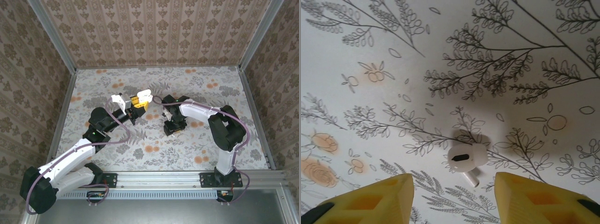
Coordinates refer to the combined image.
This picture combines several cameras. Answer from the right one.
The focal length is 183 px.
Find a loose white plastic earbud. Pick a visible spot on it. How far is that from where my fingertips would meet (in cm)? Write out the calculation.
Where the fingertips would meet: at (454, 181), depth ≈ 9.3 cm
Loose white plastic earbud: at (464, 158), depth ≈ 9.4 cm
Ahead = object depth − fingertip depth = 9.4 − 9.3 = 0.1 cm
Right of the fingertips ≈ 0.5 cm
Down from the fingertips ≈ -1.2 cm
Total distance = √(ahead² + right² + down²) = √(0.1² + 0.5² + (-1.2)²) = 1.3 cm
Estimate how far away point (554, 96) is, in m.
0.084
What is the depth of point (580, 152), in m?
0.096
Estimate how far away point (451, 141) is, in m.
0.106
